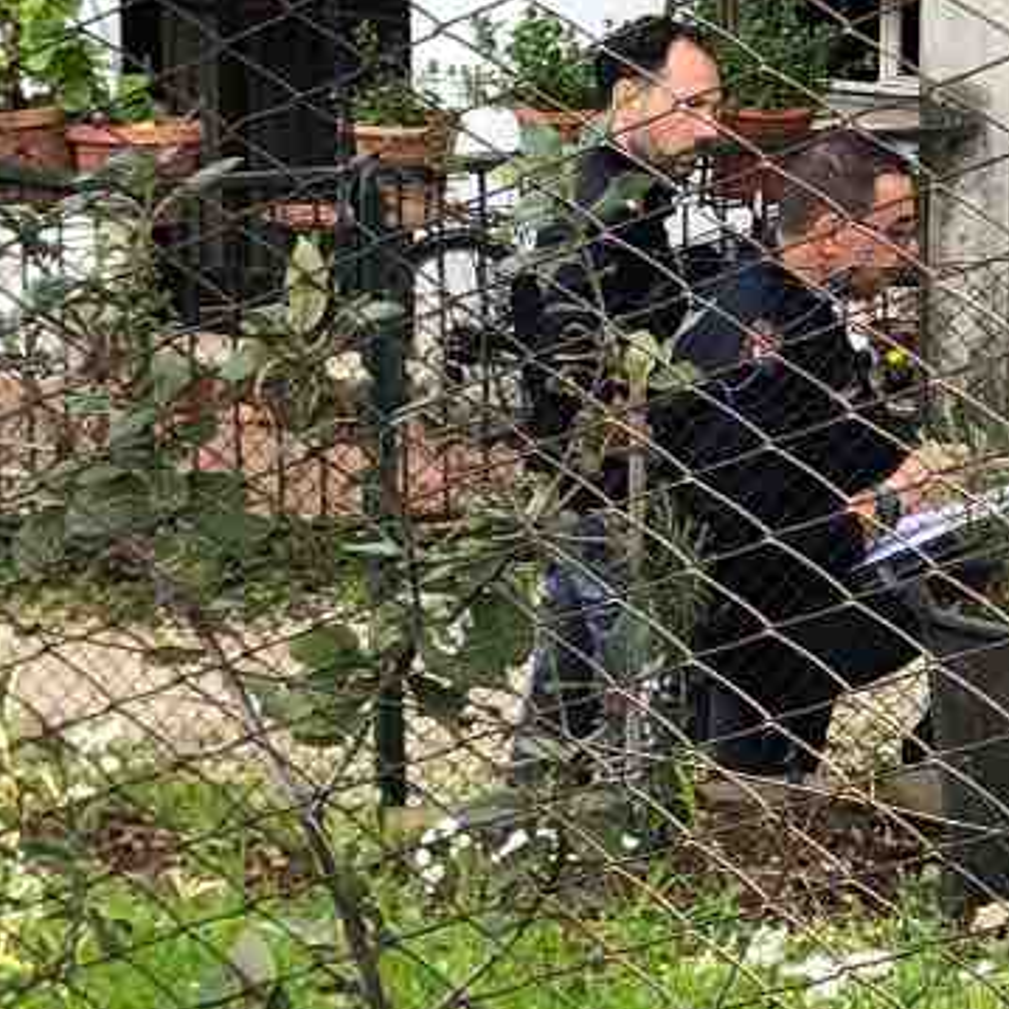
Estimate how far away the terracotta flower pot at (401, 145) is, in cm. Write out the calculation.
Edges: (353, 144), (450, 148)
Real size ~ 31.9 cm
Size in pixels = sqrt((450 - 353)**2 + (148 - 144)**2) = 97 px
Focal length ~ 2680 px
Depth = focal length * real size / size in pixels = 2680 * 31.9 / 97 = 881.4 cm
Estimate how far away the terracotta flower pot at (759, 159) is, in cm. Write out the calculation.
Edges: (720, 131), (811, 131)
Real size ~ 27.2 cm
Size in pixels = 811 - 720 = 91 px
Depth = focal length * real size / size in pixels = 2680 * 27.2 / 91 = 801.1 cm
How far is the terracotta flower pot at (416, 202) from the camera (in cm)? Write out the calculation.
Edges: (384, 204), (442, 204)
Real size ~ 14.6 cm
Size in pixels = 442 - 384 = 58 px
Depth = focal length * real size / size in pixels = 2680 * 14.6 / 58 = 674.6 cm
